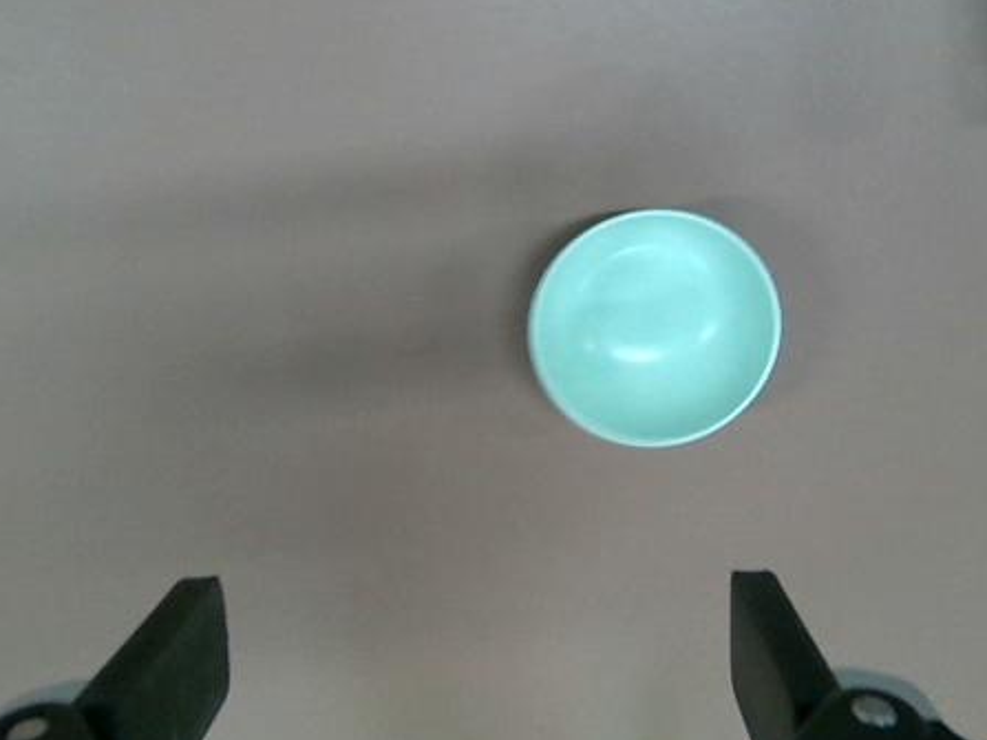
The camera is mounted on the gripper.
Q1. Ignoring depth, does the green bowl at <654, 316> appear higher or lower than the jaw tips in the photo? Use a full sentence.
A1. The green bowl at <654, 316> is higher in the photo.

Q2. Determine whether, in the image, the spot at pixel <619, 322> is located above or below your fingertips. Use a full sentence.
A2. In the image, the spot at pixel <619, 322> is above the fingertips.

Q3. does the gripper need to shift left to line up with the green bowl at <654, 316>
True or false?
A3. false

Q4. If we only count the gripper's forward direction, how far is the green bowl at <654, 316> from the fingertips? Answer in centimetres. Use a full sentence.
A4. Measured along the approach axis, the fingertips are short of the green bowl at <654, 316> by 34.6 centimetres.

